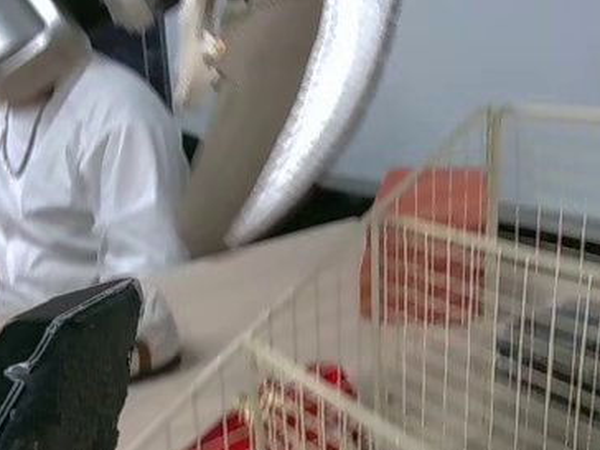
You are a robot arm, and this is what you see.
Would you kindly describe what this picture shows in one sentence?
A blurry indoor view shows someone dressed in white at the left, a pale basket at the right, some red items, and a curved silvery strip near the top.

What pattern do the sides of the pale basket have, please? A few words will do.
Thin, closely spaced parallel bars

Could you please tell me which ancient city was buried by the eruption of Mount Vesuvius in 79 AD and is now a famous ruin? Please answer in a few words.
Pompeii, in Italy

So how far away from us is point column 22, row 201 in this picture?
94.1cm

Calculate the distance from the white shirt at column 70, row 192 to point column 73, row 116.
10.9cm

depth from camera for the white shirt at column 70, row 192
93.0cm

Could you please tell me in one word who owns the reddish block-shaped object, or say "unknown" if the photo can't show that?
Unknown

